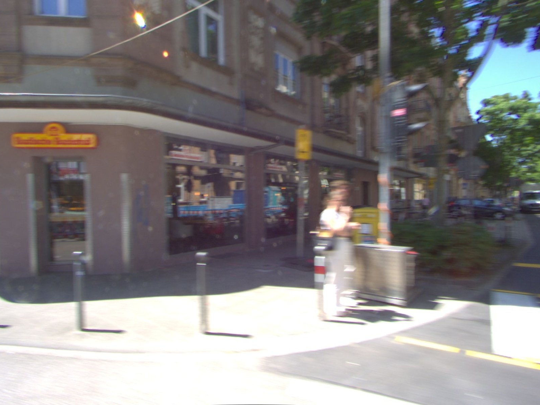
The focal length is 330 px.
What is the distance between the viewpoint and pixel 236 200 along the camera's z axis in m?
10.1

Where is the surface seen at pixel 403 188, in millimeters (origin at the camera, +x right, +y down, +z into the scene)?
(10819, -1121, 27648)

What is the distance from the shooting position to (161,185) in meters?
18.5

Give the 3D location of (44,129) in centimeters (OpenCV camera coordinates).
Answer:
(-452, -141, 641)

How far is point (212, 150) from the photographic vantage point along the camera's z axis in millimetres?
10273

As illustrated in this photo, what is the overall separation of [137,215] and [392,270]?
18.4 feet

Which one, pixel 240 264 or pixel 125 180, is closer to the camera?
pixel 125 180

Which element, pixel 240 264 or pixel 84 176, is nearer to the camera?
pixel 84 176

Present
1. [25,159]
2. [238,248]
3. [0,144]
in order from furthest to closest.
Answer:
1. [238,248]
2. [25,159]
3. [0,144]

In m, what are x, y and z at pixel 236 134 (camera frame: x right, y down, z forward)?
(-0.85, -1.67, 8.43)

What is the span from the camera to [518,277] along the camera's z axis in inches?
274

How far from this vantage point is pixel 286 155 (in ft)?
24.6

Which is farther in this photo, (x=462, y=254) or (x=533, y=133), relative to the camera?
(x=533, y=133)

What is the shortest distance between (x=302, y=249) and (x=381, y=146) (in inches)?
88.6

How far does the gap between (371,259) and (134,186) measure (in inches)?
204

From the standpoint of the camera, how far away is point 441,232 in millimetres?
7146

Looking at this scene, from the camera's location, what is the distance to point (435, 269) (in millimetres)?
6725

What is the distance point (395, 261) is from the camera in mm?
7202

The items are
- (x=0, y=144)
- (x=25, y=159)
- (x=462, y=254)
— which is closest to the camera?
(x=0, y=144)

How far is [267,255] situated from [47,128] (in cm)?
568

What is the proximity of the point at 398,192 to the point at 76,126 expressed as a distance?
24178mm

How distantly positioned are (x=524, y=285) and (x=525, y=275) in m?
1.07

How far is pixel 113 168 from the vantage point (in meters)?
6.86
